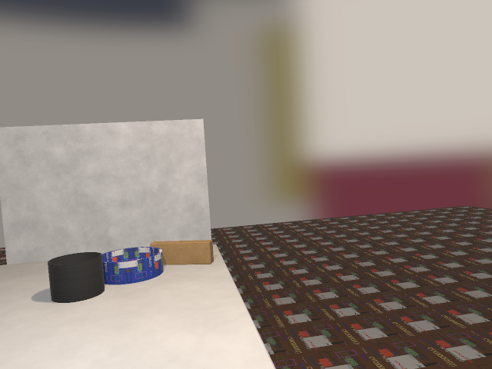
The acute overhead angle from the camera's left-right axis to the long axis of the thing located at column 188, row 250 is 10°.
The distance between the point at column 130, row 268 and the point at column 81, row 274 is 91 mm.
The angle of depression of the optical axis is 3°.
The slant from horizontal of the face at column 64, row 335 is 0°.
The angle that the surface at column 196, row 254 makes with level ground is 90°.
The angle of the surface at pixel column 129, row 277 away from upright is 0°.
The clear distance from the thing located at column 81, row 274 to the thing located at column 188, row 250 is 137 mm.
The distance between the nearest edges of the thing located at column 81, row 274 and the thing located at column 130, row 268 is 12 mm.
